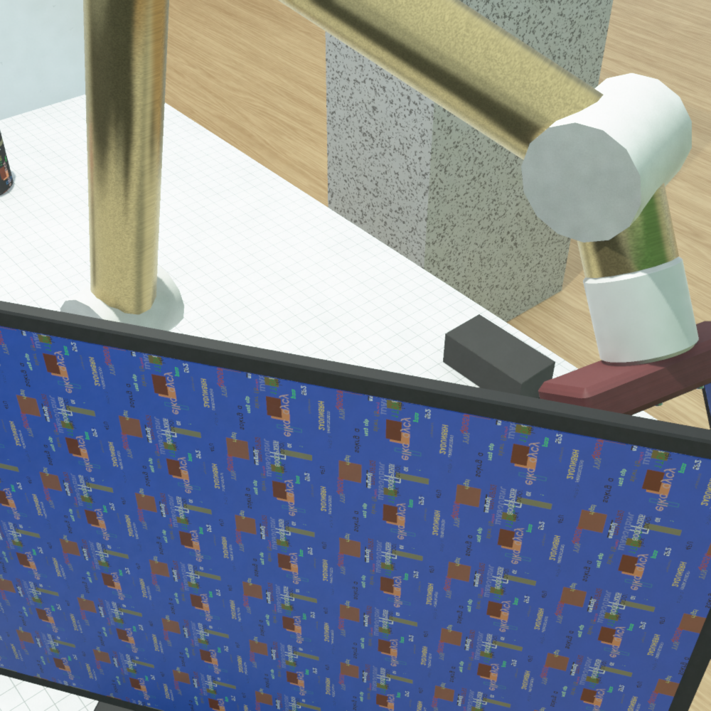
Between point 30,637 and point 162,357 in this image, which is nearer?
point 162,357

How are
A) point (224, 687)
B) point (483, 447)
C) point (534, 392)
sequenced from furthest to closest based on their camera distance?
point (534, 392), point (224, 687), point (483, 447)

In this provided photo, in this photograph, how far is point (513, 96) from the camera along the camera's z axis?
0.569 m

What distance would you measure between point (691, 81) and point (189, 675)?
3464 millimetres

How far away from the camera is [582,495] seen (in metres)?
0.402

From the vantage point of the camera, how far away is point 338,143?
212.9 centimetres

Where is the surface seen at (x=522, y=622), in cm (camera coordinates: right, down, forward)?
(8.2, 13.0, 46.7)

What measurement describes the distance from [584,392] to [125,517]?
27.4 centimetres

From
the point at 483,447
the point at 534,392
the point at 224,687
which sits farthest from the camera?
the point at 534,392

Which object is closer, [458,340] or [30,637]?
[30,637]

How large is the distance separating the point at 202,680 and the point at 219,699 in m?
0.020

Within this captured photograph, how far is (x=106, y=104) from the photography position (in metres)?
0.700

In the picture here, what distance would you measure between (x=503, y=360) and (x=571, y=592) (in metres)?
0.541

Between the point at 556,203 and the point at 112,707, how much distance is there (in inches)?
18.99

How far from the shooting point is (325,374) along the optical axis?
398 mm

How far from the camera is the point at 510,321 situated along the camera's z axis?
243.4 centimetres

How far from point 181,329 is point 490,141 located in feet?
3.705

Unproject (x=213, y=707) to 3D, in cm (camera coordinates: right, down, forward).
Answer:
(-9.0, 22.3, 60.5)

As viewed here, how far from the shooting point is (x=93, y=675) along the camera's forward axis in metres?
0.621

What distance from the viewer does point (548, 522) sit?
0.418 meters

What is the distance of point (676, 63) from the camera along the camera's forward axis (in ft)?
12.023

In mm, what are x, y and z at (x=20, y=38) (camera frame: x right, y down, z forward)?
(-496, -468, 1417)
